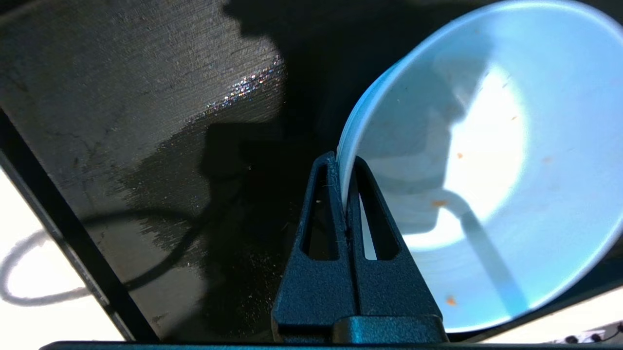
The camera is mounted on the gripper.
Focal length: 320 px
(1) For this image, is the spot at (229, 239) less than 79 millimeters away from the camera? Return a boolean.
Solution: false
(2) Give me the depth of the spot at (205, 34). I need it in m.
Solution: 0.137 meters
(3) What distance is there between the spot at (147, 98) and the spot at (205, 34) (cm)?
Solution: 3.9 centimeters
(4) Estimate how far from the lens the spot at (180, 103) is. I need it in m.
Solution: 0.144 meters
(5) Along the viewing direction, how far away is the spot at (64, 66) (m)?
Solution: 0.135 meters
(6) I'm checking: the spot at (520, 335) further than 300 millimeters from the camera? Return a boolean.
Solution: false
